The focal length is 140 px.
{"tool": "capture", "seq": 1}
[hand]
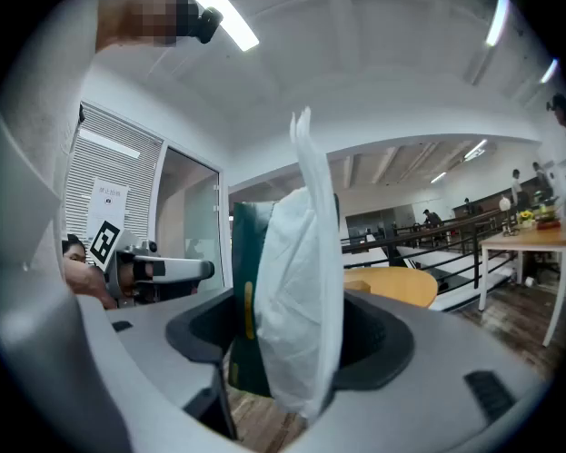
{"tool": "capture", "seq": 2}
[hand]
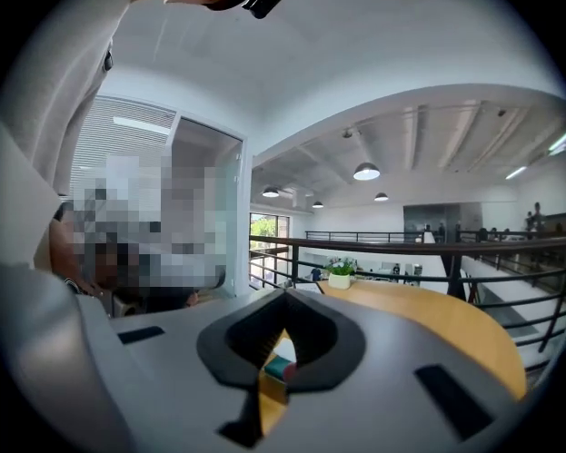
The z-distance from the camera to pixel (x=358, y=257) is 5.22 metres.
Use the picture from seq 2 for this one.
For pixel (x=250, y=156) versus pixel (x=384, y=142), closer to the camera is pixel (x=250, y=156).
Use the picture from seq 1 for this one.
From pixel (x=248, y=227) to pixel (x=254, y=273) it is 0.03 metres.
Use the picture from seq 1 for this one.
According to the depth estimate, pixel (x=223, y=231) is 1.70 metres from the camera.
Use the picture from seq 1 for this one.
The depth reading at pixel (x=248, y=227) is 0.08 metres.
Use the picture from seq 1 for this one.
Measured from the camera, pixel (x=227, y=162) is 1.97 metres away.
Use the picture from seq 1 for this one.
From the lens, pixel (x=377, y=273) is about 0.93 metres away.
